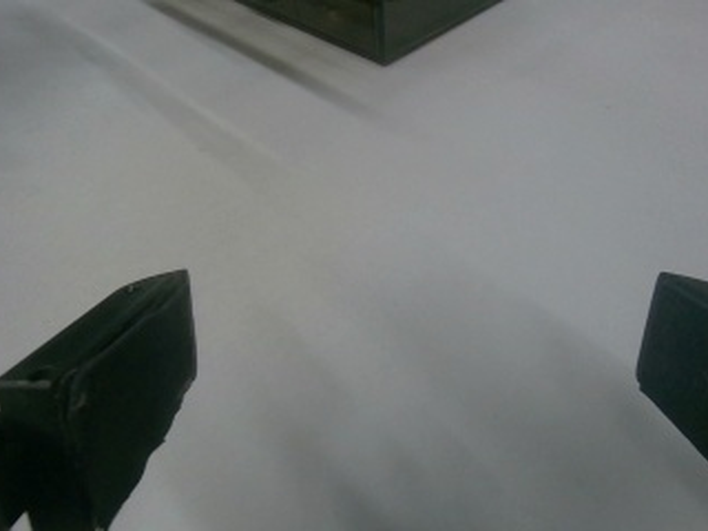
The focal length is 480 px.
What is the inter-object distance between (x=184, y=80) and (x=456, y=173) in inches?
7.06

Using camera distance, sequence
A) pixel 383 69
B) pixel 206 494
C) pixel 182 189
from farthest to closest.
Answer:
1. pixel 383 69
2. pixel 182 189
3. pixel 206 494

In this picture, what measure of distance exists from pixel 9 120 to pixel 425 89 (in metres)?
0.237

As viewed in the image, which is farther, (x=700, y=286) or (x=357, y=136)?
(x=357, y=136)

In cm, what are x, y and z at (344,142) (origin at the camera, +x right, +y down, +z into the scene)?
(-0.5, -6.0, 23.6)

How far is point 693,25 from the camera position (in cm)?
27.8

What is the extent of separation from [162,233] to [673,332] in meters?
0.187

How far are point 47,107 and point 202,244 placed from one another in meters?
0.167

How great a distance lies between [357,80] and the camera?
272 mm

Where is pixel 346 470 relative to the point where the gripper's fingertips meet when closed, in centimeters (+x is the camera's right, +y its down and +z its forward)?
(-1.4, 5.2, 2.4)

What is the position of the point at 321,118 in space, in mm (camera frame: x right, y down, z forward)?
(-17, -77, 251)

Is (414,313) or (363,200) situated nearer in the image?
(414,313)

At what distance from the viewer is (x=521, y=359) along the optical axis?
6.02 inches

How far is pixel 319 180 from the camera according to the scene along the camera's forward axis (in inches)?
8.64

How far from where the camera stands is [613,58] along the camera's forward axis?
263 millimetres

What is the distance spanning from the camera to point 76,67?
315 millimetres

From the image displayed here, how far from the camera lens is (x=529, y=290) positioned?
17.0 centimetres

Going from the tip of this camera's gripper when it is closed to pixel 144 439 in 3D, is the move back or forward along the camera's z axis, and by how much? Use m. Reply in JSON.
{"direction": "back", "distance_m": 0.040}

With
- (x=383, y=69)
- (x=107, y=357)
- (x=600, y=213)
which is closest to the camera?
(x=107, y=357)

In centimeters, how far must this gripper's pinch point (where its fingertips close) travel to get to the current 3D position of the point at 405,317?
5.7

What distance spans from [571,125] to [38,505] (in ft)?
0.795

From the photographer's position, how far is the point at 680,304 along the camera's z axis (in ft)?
0.255

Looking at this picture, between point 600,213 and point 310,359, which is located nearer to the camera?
point 310,359

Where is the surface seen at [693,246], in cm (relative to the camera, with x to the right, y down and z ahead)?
(12.7, -0.7, 17.5)

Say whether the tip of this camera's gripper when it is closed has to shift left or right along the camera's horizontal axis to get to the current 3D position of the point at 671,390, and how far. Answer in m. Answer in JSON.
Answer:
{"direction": "right", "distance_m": 0.043}

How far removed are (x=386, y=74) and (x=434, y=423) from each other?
0.204 meters

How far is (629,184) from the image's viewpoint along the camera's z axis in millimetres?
199
